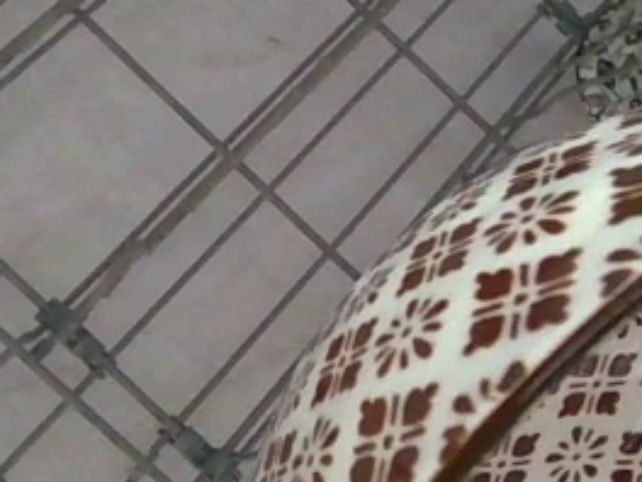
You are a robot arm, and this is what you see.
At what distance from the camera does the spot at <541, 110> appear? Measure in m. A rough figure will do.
0.51 meters

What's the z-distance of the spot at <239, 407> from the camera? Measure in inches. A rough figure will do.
17 inches

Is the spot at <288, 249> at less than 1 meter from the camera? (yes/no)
yes

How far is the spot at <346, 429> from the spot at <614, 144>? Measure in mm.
32 millimeters

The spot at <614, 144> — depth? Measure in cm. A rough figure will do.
8 centimeters

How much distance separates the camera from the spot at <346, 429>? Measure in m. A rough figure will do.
0.07 meters

